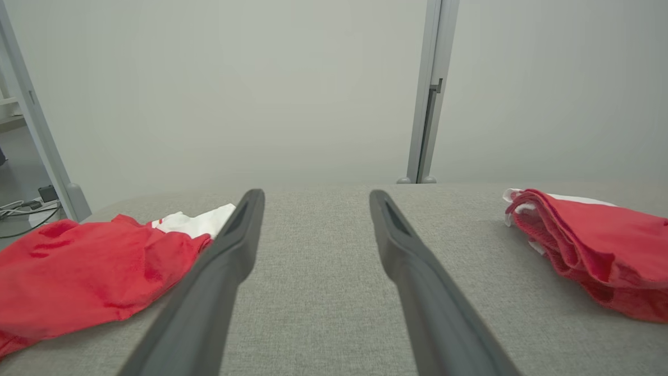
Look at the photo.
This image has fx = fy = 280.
Operator: the camera and the red cloth at (72, 271) less than 20 inches apart?
Robot: Yes
Operator: the camera and the spot at (200, 302) less than 4 inches apart?
Robot: Yes
Operator: the camera and the spot at (476, 145) less than 15 inches apart?
Robot: No
Operator: the camera and the spot at (621, 91) less than 18 inches apart?
Robot: No
Operator: the camera and the spot at (553, 19) less than 40 inches apart?
Robot: Yes
Operator: the camera and the spot at (124, 268) less than 5 inches apart?
Robot: No
Operator: Measure the straight-line distance from the red cloth at (72, 271) to the spot at (476, 145).
Robot: 32.0 inches
